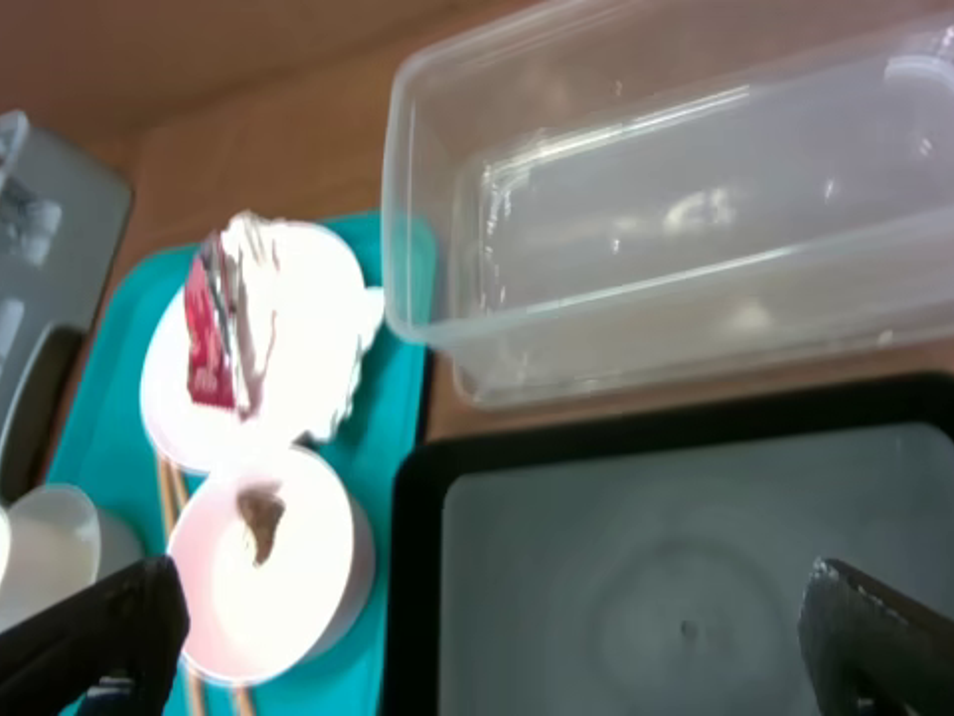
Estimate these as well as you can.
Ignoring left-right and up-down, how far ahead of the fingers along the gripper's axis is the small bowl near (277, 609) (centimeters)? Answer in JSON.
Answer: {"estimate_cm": 18.0}
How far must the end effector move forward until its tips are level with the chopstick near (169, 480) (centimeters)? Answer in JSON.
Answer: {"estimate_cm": 29.0}
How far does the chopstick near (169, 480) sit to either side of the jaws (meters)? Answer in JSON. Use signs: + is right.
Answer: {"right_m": -0.220}
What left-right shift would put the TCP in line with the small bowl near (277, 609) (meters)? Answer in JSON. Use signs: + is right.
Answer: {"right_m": -0.113}
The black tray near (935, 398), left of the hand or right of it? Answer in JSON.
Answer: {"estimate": "right"}
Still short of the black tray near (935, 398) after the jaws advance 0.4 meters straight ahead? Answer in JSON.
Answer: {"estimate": false}
